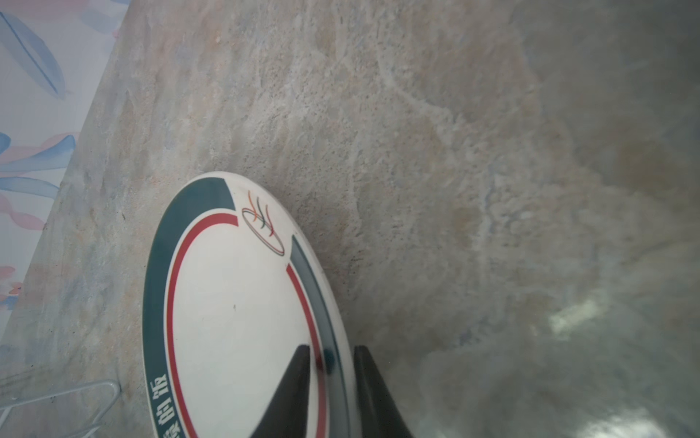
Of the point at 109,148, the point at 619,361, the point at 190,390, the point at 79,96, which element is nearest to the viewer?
the point at 619,361

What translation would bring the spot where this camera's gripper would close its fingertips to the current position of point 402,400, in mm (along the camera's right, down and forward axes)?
(30, 19, 5)

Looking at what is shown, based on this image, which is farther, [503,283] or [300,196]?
[300,196]

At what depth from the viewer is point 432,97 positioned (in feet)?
0.323

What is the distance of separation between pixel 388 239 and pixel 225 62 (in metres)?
0.156

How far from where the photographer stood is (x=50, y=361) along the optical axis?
334 millimetres

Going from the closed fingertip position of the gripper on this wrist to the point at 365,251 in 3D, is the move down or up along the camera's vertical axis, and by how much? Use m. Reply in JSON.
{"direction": "up", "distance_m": 0.037}

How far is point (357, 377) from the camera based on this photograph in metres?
0.080

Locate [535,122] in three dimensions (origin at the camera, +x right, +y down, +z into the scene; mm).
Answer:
(68, -30, 82)

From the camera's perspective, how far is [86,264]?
0.913 feet

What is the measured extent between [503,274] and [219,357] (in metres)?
0.156

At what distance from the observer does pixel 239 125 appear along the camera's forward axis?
0.156m

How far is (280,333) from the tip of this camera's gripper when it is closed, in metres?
0.035

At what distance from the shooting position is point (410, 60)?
103mm

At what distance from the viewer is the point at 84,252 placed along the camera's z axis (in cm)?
28.4

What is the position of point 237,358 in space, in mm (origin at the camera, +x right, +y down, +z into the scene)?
(-53, 75, 141)

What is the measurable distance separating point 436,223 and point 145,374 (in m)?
0.218

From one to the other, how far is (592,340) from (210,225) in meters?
0.167

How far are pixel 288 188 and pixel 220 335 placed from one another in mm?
93

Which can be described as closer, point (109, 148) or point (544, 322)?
point (544, 322)

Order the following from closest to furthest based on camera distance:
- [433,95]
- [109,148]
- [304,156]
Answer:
[433,95]
[304,156]
[109,148]

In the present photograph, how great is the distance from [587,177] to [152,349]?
0.251m

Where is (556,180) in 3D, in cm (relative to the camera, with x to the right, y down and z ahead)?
(7.2, -1.1, 7.8)

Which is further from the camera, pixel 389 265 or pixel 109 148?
pixel 109 148

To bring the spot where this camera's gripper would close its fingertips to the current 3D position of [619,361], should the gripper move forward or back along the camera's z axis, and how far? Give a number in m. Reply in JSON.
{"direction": "back", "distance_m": 0.024}

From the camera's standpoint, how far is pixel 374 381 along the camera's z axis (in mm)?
72

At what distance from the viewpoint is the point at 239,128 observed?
0.157m
